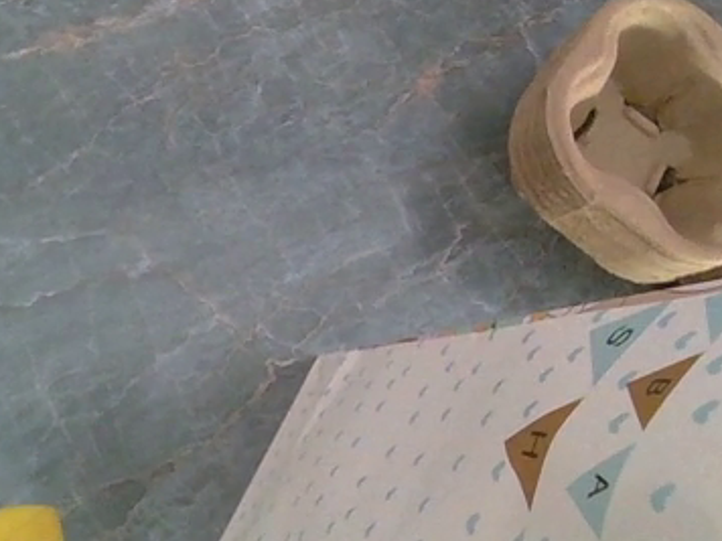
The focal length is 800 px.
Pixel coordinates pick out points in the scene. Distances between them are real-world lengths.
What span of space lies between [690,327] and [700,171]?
259 mm

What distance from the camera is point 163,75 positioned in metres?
0.337

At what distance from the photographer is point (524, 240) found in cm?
37.7

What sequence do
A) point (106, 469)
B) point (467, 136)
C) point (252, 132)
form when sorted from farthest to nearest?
point (467, 136)
point (252, 132)
point (106, 469)

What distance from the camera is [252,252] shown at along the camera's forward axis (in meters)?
0.337

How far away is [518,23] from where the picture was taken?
0.396m

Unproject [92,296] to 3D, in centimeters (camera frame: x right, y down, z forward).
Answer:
(-10.6, 1.0, 31.5)

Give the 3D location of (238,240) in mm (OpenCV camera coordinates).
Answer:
(-52, -13, 336)

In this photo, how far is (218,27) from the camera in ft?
1.142

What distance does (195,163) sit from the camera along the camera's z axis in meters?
0.336

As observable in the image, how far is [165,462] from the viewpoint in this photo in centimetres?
31.3

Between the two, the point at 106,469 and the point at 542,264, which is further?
the point at 542,264

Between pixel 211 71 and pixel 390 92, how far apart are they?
8.3 cm

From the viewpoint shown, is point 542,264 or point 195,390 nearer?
point 195,390

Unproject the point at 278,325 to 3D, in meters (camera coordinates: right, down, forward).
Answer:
(-0.034, 0.023, 0.335)

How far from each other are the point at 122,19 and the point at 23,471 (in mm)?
188

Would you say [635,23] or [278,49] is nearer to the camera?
[635,23]

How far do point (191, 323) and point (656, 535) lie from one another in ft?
0.825

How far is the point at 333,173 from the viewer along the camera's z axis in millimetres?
353

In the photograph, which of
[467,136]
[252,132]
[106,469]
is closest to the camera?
[106,469]

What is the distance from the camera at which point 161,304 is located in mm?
322

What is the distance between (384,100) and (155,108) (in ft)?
0.341

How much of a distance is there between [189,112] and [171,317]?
88mm
